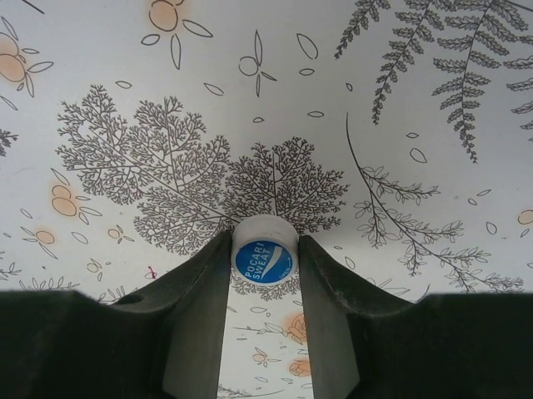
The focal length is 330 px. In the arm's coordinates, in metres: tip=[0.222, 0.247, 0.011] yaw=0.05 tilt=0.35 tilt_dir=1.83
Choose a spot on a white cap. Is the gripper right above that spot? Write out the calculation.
White cap: pixel (264, 262)
Going straight down, the gripper lands at: (264, 240)
Error right in the image ≈ 0.002 m
Error up in the image ≈ -0.002 m
Image right, in the arm's axes = (cos(yaw), sin(yaw)) = (cos(0.05), sin(0.05)) = (0.999, 0.050)
Image up, in the arm's axes = (-sin(yaw), cos(yaw)) = (-0.050, 0.999)
Move = error right × image right + error up × image up = 0.002 × (0.999, 0.050) + (-0.002) × (-0.050, 0.999) = (0.002, -0.002) m
New position = tip + move = (0.222, 0.247) + (0.002, -0.002) = (0.224, 0.245) m
Distance to move = √(0.002² + (-0.002)²) = 0.003 m
Lined up (within 0.02 m)? 0.003 < 0.02, so yes
